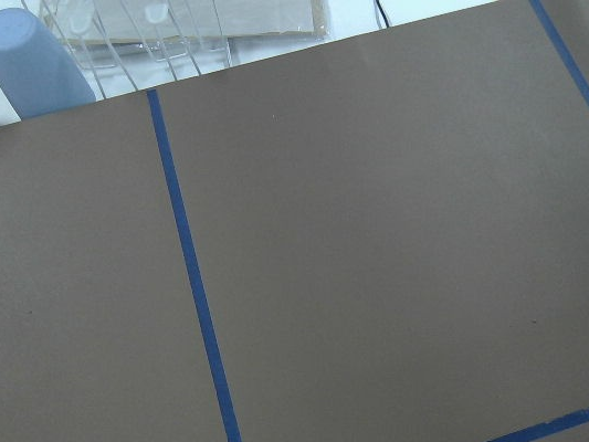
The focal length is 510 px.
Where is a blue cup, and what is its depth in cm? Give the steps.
Pixel: (35, 72)
Edge pixels: (0, 84), (61, 46)
Apparent size = sqrt((61 - 0)^2 + (84 - 46)^2) = 72 px
Physical size: about 6.6 cm
Distance from the camera = focal length * physical size / apparent size = 510 * 6.6 / 72 = 46.8 cm
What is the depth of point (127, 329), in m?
0.424
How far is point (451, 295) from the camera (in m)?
0.431
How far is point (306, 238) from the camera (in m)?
0.449
